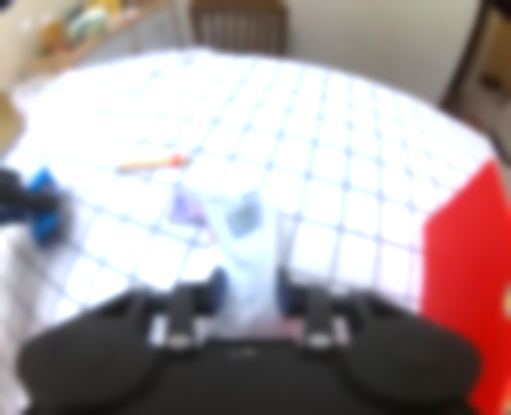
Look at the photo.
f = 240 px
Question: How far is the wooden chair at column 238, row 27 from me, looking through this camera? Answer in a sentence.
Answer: I'd estimate 776 mm.

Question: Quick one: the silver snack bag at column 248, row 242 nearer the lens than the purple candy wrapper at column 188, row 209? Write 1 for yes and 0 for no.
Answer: 1

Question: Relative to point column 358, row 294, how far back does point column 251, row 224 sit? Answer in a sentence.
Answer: That's about 56 mm.

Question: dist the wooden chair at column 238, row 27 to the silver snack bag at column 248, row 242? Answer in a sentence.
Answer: It comes to 1048 mm.

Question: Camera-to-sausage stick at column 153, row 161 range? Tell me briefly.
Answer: Approximately 230 mm.

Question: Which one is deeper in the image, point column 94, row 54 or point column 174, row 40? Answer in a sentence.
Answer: Point column 174, row 40 is the more distant one.

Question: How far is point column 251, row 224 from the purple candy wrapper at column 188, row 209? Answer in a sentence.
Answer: The distance is about 84 mm.

